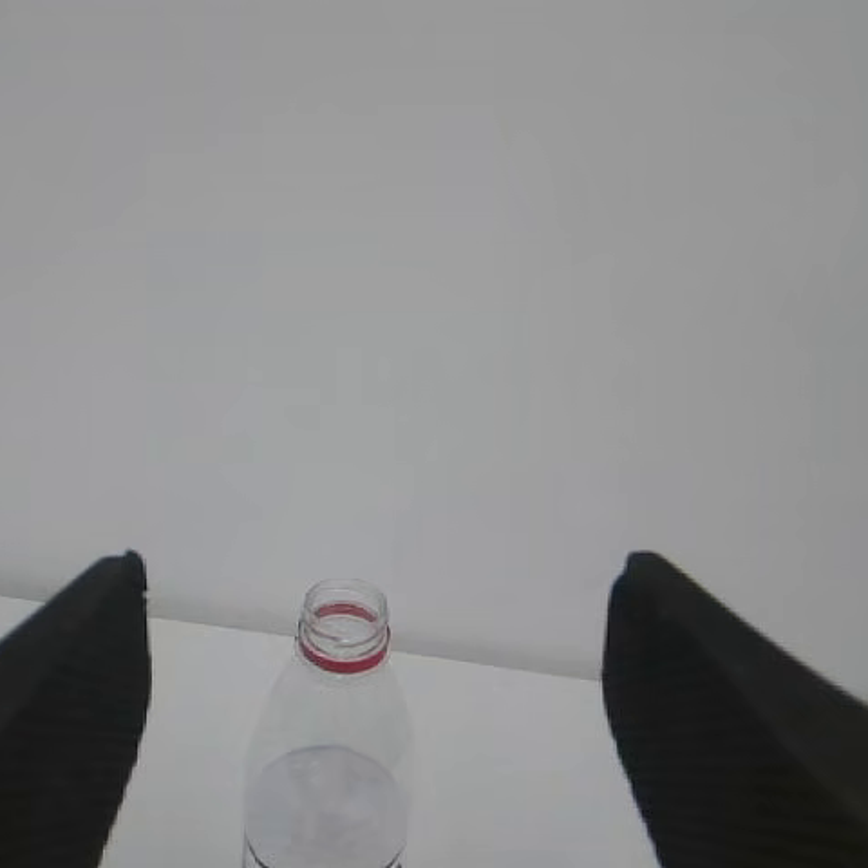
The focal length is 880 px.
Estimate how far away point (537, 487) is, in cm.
56.0
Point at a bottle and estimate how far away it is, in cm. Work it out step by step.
Location: (328, 776)
Endpoints: (259, 725), (409, 725)
Size in the image = 409 - 259 = 150 px
True size ≈ 5.4 cm
Distance from the camera = focal length * true size / size in the image = 880 * 5.4 / 150 = 31.7 cm
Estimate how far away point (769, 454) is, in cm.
53.2
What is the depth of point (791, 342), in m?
0.50
